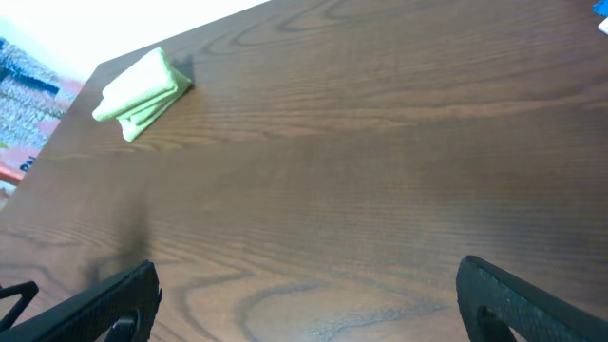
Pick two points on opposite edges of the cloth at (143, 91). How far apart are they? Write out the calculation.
Actual span ~ 15.8 cm
Edges: (115, 118), (170, 66)
Span in the image = sqrt((170 - 115)**2 + (118 - 66)**2) = 76 px
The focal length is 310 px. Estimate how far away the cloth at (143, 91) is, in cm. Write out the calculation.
Distance from the camera = focal length * actual span / span in the image = 310 * 15.8 / 76 = 64.4 cm
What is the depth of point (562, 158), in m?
0.254
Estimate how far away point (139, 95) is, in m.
0.595
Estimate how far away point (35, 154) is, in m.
1.023
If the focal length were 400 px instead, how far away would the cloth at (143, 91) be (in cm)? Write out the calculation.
Distance from the camera = focal length * actual span / span in the image = 400 * 15.8 / 76 = 83.2 cm
